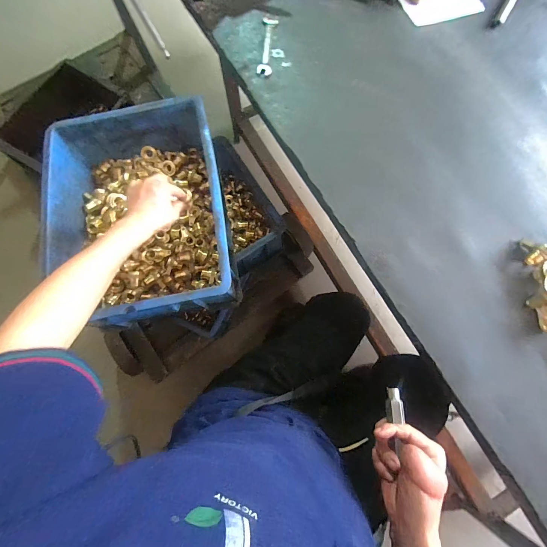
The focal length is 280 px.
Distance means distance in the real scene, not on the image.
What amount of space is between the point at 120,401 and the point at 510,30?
133.7 centimetres

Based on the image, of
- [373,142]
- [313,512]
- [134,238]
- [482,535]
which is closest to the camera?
[313,512]

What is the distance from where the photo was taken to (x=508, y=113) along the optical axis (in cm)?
50.4

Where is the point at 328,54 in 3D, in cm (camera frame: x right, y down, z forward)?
(10.5, -41.6, 53.9)

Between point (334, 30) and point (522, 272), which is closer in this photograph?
point (522, 272)

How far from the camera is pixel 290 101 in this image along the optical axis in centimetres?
51.8

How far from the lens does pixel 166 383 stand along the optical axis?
923 mm

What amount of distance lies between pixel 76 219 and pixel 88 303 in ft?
0.981

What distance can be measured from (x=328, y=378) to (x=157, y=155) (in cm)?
60.4

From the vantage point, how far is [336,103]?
51.2 centimetres

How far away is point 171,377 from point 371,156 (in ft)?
2.846

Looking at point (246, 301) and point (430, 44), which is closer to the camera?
point (430, 44)

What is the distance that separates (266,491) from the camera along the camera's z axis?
9.37 inches

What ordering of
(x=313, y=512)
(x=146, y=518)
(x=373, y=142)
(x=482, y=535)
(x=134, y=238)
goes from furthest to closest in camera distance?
1. (x=482, y=535)
2. (x=373, y=142)
3. (x=134, y=238)
4. (x=313, y=512)
5. (x=146, y=518)

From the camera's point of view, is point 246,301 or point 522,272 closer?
point 522,272

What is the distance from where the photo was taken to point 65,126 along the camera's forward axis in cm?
55.1

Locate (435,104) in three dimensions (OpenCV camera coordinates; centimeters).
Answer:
(28.5, -29.7, 49.8)

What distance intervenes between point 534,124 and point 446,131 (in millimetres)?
159

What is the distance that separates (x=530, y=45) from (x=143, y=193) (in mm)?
781

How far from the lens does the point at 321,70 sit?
1.739 feet

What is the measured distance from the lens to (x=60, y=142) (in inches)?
22.20

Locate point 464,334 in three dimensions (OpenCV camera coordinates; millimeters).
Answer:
(278, 88, 412)

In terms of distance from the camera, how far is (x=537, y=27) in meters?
0.562
